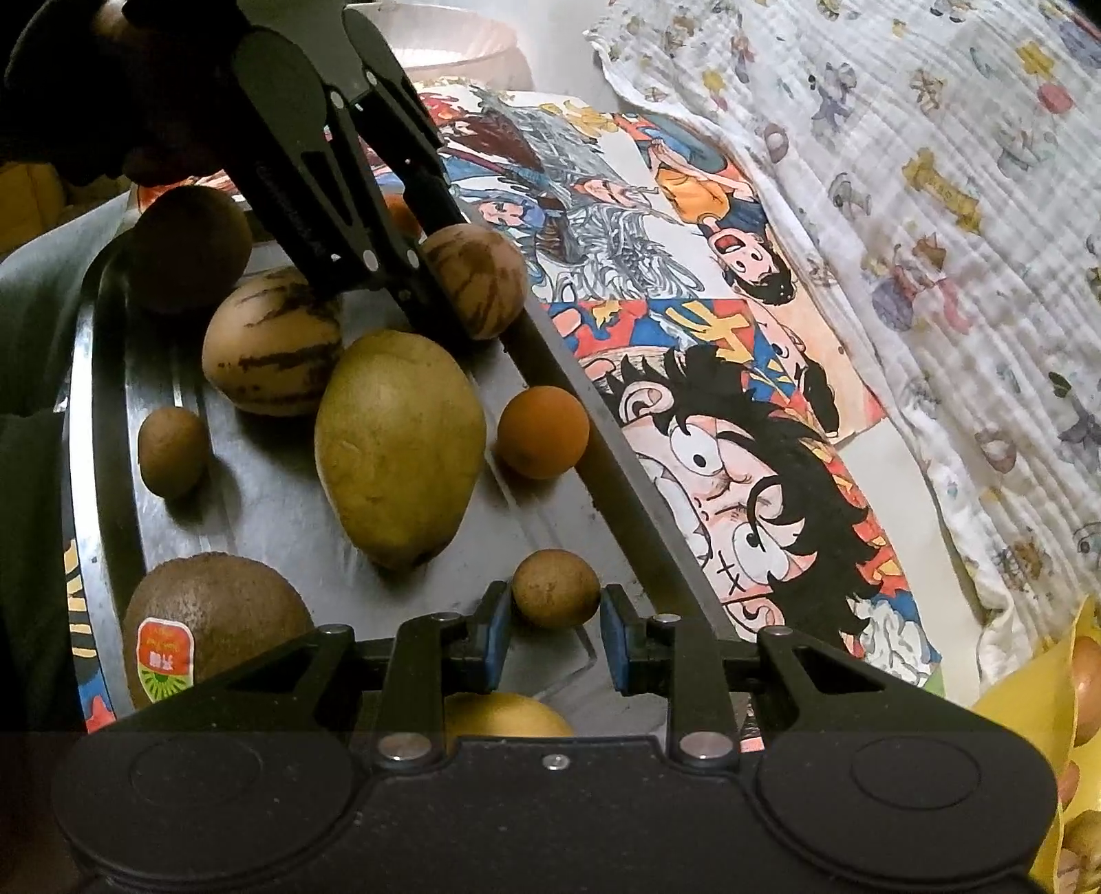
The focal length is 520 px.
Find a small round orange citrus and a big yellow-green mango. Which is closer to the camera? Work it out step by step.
Small round orange citrus: at (544, 432), depth ~ 18.1 cm
Big yellow-green mango: at (400, 448), depth ~ 13.2 cm
Depths: 13.2 < 18.1
Answer: big yellow-green mango
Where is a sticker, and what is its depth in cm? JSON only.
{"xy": [166, 658], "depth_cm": 8.4}
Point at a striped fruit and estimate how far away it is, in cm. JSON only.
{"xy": [475, 280], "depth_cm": 18.5}
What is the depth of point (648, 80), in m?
0.460
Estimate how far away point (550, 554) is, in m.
0.155
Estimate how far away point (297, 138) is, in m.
0.101
